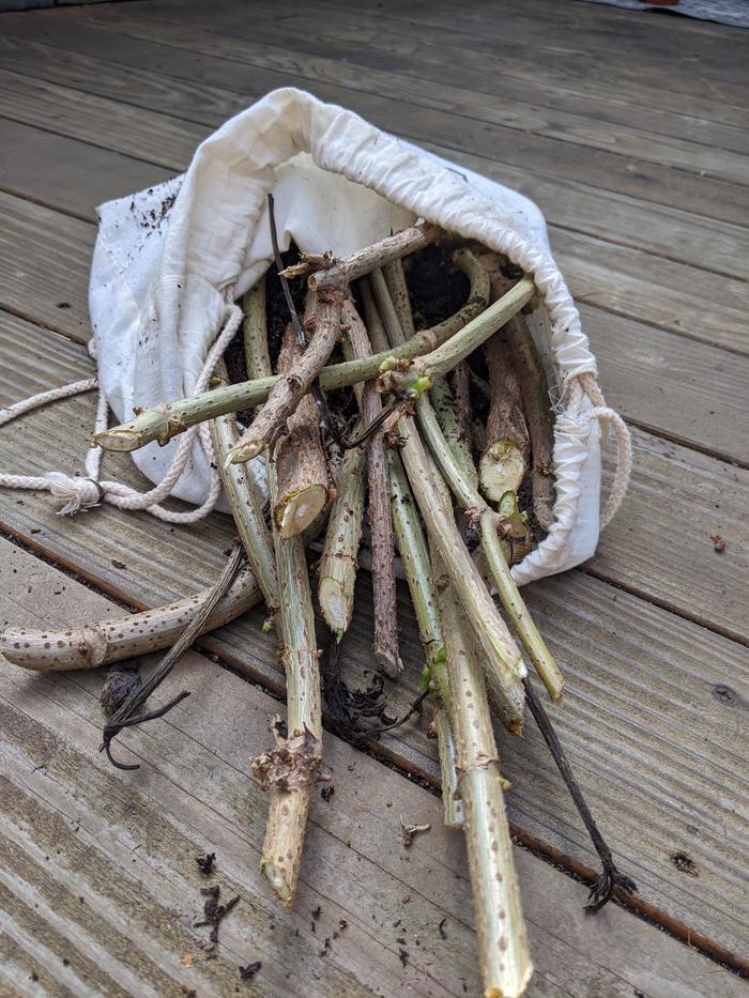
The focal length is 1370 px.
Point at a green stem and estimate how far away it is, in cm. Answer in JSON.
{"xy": [484, 810], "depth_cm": 46.8}
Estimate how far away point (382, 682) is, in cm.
55.0
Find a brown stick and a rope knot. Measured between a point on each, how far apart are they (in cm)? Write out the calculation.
Brown stick: pixel (378, 513), depth: about 56.4 cm
Rope knot: pixel (74, 492), depth: about 61.8 cm
Offset across the image: about 13.7 cm
Depth offset = 61.8 - 56.4 = 5.4 cm
Distance = sqrt(offset across the image^2 + depth offset^2) = sqrt(13.7^2 + 5.4^2) = 14.7 cm
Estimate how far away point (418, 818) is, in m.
0.51
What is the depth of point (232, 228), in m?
0.66
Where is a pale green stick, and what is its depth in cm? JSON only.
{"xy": [259, 388], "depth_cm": 54.3}
